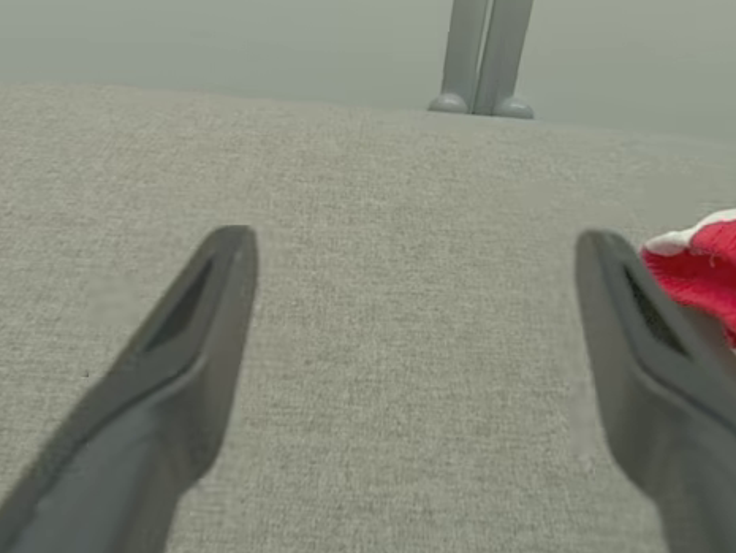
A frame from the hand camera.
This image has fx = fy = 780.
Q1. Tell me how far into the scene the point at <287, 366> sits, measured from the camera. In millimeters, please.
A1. The depth is 257 mm.

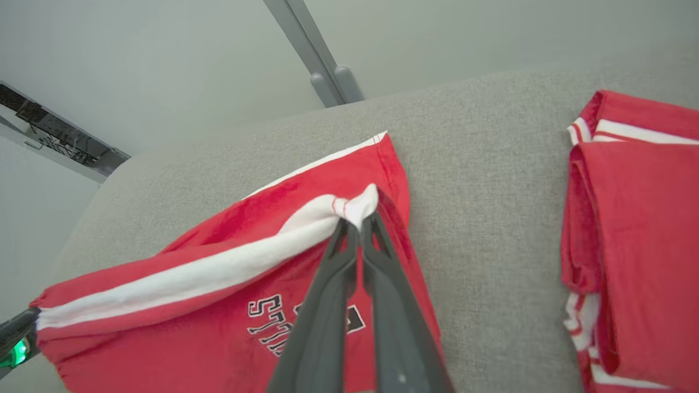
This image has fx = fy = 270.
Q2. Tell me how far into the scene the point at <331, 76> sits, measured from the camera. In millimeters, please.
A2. The depth is 671 mm.

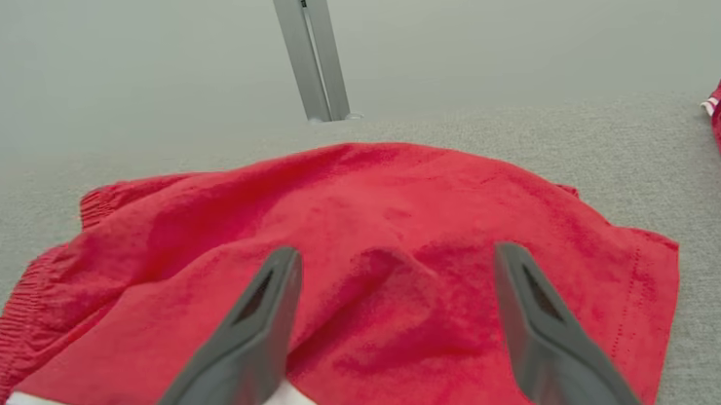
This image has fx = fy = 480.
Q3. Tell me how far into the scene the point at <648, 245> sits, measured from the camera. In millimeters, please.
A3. The depth is 209 mm.

